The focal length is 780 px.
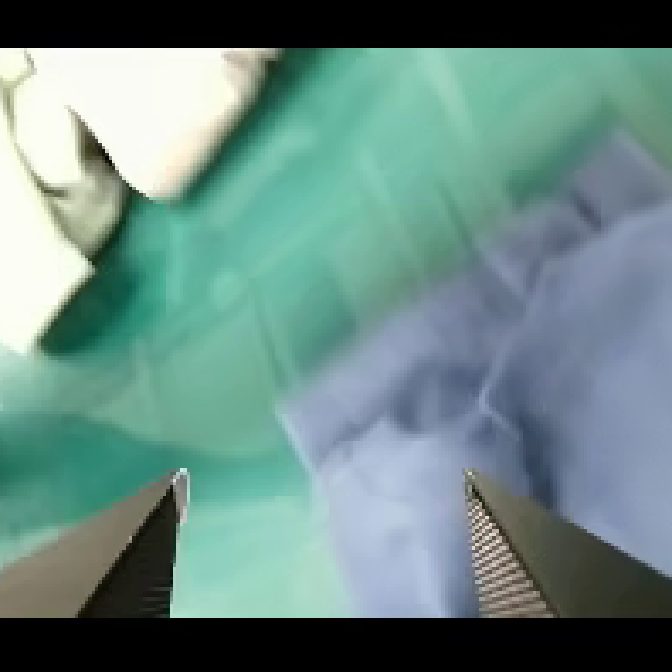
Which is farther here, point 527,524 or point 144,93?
point 144,93

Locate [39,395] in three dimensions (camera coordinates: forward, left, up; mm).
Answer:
(498, 195, -39)

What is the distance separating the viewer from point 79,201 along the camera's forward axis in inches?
19.64

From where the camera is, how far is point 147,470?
422 millimetres

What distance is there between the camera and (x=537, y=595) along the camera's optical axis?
0.134 m

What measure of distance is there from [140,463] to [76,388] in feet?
0.279

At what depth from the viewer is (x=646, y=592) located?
11.5cm

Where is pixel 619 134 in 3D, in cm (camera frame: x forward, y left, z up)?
(32.6, -11.3, 8.0)

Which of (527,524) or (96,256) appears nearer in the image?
(527,524)

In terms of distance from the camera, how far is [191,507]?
39.4 centimetres

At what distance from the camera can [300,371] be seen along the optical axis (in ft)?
1.253

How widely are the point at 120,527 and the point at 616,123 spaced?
0.275 meters

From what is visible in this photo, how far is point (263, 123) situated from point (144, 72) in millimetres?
71

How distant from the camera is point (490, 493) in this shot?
0.160 metres

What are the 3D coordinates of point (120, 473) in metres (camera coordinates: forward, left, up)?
(0.434, 0.123, -0.079)

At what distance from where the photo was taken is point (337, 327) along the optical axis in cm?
37.7

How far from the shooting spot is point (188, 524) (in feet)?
1.285

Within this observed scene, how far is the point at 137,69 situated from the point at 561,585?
0.387 meters

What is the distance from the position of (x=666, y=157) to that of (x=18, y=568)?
0.929 feet

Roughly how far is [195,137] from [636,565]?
0.374 m

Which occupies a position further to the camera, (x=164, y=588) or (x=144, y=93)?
(x=144, y=93)
